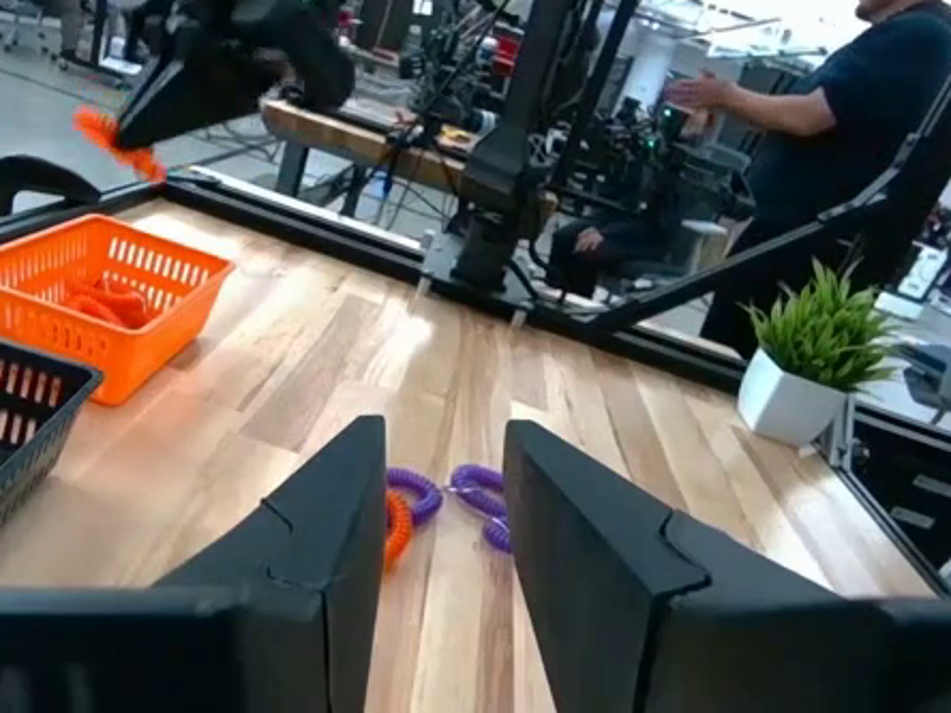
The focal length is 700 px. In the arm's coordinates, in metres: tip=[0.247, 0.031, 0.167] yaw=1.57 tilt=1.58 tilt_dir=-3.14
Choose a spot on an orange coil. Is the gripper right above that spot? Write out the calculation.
Orange coil: at (401, 521)
Where the gripper would land: below the picture
Offset right in the picture ≈ 0.037 m
Offset up in the picture ≈ 0.204 m
Picture right, in the arm's axes = (cos(yaw), sin(yaw)) = (cos(1.57), sin(1.57)) = (0.001, 1.000)
Picture up, in the arm's axes = (-sin(yaw), cos(yaw)) = (-1.000, 0.001)
Move = offset right × picture right + offset up × picture up = 0.037 × (0.001, 1.000) + 0.204 × (-1.000, 0.001) = (-0.204, 0.037) m
Goal = tip + move = (0.247, 0.031) + (-0.204, 0.037) = (0.043, 0.068) m
Distance to move = √((-0.204)² + 0.037²) = 0.207 m
Lined up (within 0.02 m)? 0.207 ≥ 0.02, so no
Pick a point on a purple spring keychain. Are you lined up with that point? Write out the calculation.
Purple spring keychain: at (401, 478)
Where the gripper would land: below the picture
Offset right in the picture ≈ 0.039 m
Offset up in the picture ≈ 0.257 m
Picture right, in the arm's axes = (cos(yaw), sin(yaw)) = (cos(1.57), sin(1.57)) = (0.001, 1.000)
Picture up, in the arm's axes = (-sin(yaw), cos(yaw)) = (-1.000, 0.001)
Move = offset right × picture right + offset up × picture up = 0.039 × (0.001, 1.000) + 0.257 × (-1.000, 0.001) = (-0.257, 0.039) m
Goal = tip + move = (0.247, 0.031) + (-0.257, 0.039) = (-0.010, 0.070) m
Distance to move = √((-0.257)² + 0.039²) = 0.260 m
Lined up (within 0.02 m)? 0.260 ≥ 0.02, so no
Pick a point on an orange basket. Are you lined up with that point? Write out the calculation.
Orange basket: at (106, 345)
Where the gripper would land: below the picture
Offset right in the picture ≈ -0.138 m
Offset up in the picture ≈ 0.254 m
Picture right, in the arm's axes = (cos(yaw), sin(yaw)) = (cos(1.57), sin(1.57)) = (0.001, 1.000)
Picture up, in the arm's axes = (-sin(yaw), cos(yaw)) = (-1.000, 0.001)
Move = offset right × picture right + offset up × picture up = -0.138 × (0.001, 1.000) + 0.254 × (-1.000, 0.001) = (-0.254, -0.138) m
Goal = tip + move = (0.247, 0.031) + (-0.254, -0.138) = (-0.007, -0.107) m
Distance to move = √((-0.254)² + (-0.138)²) = 0.289 m
Lined up (within 0.02 m)? 0.289 ≥ 0.02, so no
